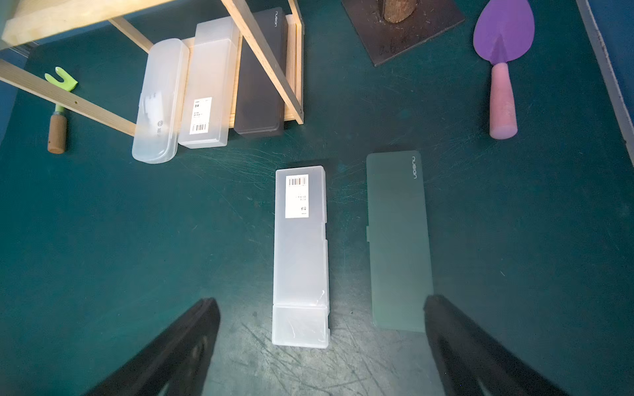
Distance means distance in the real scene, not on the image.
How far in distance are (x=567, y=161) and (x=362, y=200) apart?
25.1cm

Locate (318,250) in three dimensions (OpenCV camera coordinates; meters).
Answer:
(0.002, 0.077, 0.293)

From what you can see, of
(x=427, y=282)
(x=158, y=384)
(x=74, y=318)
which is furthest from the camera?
(x=74, y=318)

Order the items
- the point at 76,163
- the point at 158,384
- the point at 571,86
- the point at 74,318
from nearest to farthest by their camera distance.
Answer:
the point at 158,384, the point at 571,86, the point at 74,318, the point at 76,163

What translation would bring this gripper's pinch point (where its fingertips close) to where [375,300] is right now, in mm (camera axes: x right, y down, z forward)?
(70, 76, 173)

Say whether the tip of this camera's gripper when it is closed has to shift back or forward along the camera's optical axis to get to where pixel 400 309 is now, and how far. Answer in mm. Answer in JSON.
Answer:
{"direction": "forward", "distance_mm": 166}

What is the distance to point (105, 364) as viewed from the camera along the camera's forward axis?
344 mm

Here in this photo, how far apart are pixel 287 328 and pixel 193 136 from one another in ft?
0.955

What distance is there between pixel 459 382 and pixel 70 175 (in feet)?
2.186

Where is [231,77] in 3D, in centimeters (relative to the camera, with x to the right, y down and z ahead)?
(-13.8, -16.6, 36.0)

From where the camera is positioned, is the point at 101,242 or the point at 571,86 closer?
the point at 571,86

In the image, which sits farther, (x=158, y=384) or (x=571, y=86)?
(x=571, y=86)

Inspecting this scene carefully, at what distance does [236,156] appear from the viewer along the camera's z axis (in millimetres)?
374

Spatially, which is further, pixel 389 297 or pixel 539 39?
pixel 539 39

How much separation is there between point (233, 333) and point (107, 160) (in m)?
0.398

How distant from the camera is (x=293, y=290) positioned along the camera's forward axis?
287mm

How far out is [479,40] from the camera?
1.049 ft

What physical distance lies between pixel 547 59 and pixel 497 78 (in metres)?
0.084

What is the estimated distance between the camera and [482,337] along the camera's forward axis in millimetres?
68

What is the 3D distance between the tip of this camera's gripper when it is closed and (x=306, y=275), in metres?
0.202

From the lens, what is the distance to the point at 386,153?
0.974 feet

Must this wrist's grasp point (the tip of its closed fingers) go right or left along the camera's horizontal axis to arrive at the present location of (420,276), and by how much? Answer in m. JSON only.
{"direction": "right", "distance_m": 0.123}

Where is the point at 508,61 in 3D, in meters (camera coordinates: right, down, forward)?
(0.269, -0.165, 0.310)

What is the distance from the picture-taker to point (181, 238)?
14.25 inches

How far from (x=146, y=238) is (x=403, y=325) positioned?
414 mm

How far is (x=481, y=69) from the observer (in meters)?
0.317

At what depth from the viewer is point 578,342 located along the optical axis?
235 millimetres
